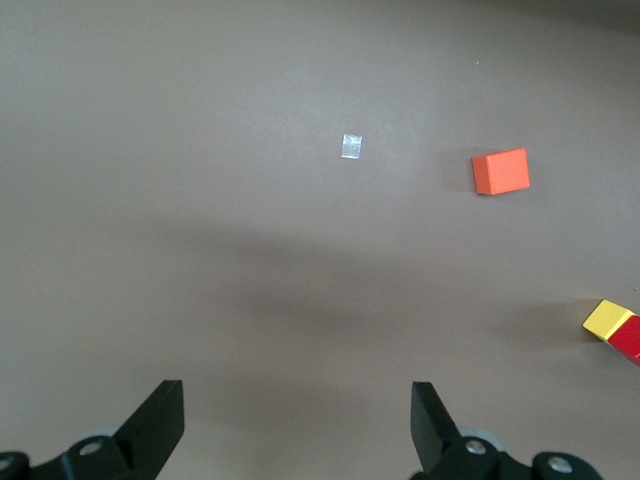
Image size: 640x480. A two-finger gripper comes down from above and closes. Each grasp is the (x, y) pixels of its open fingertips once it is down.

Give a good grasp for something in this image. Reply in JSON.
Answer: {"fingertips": [[479, 144], [516, 196]]}

